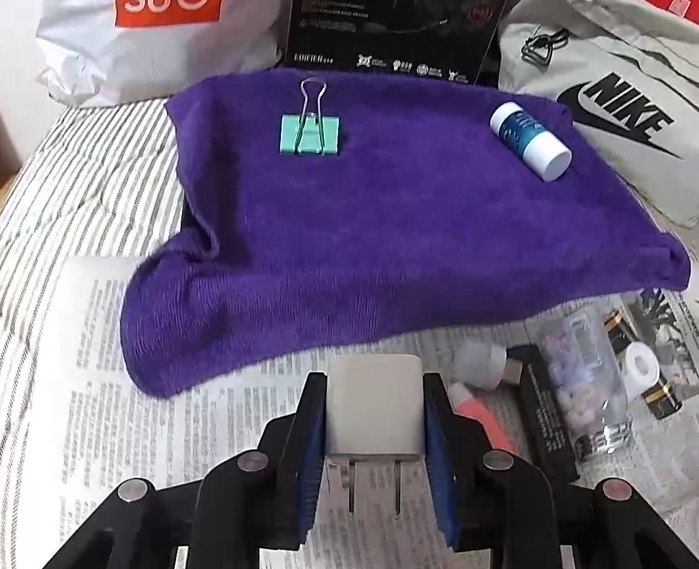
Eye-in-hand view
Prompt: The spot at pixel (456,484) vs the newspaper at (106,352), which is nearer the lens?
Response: The spot at pixel (456,484)

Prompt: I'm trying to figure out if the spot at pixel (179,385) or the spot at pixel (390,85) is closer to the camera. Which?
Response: The spot at pixel (179,385)

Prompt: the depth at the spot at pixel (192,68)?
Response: ~29.0 cm

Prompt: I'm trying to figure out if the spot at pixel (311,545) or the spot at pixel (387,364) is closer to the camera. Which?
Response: The spot at pixel (387,364)

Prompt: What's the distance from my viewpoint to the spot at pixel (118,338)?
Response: ~17.8 cm

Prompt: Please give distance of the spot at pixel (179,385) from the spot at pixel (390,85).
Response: ~28.0 cm

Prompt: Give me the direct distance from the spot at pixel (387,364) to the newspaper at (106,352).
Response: ~14.9 cm

